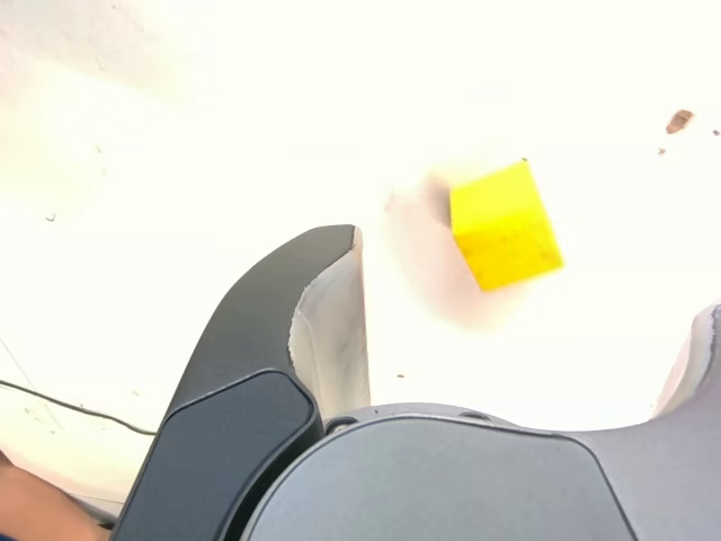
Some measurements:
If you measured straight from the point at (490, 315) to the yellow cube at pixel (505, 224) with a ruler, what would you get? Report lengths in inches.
About 4.3 inches.

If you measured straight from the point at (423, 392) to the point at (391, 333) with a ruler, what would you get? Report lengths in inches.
About 2.9 inches.

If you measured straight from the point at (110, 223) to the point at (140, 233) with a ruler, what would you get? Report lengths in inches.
About 0.8 inches.

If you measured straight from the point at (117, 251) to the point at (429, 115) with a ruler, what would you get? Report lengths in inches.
About 8.9 inches.

